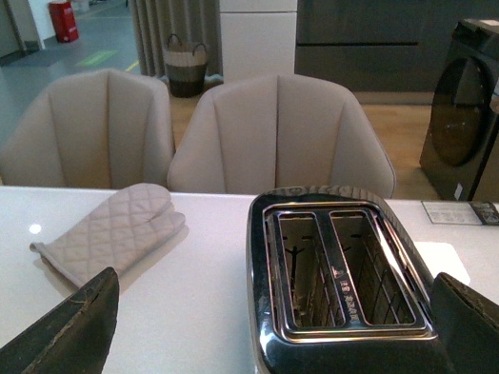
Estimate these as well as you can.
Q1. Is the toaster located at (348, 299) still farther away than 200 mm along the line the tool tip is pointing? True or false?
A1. false

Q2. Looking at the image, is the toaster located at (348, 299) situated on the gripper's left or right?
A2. right

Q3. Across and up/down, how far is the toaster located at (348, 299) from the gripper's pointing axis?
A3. right 75 mm, then down 149 mm

